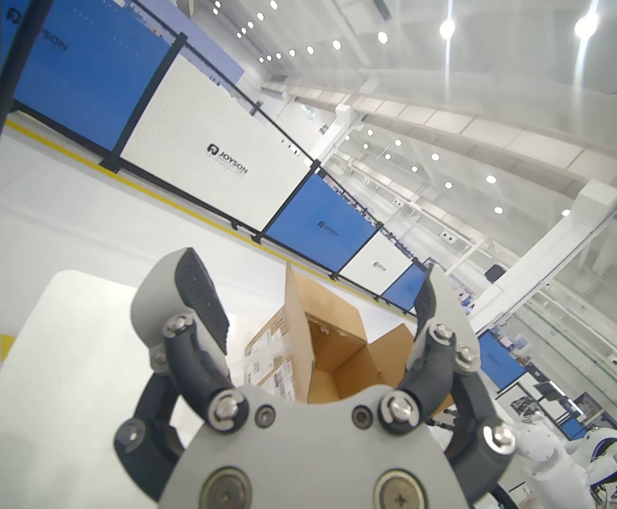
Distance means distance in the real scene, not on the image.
[request] Please determine how far apart point (102, 180) and point (119, 245) are. Use a full sentence.
[reply] A straight line from point (102, 180) to point (119, 245) would be 2.4 feet long.
[request] What's the straight distance from point (197, 86) over to point (245, 322)? Use a full sentence.
[reply] The distance from point (197, 86) to point (245, 322) is 6.8 feet.
[request] Point (476, 148) closer than 40 feet to the lens? Reply YES or NO.
[reply] YES
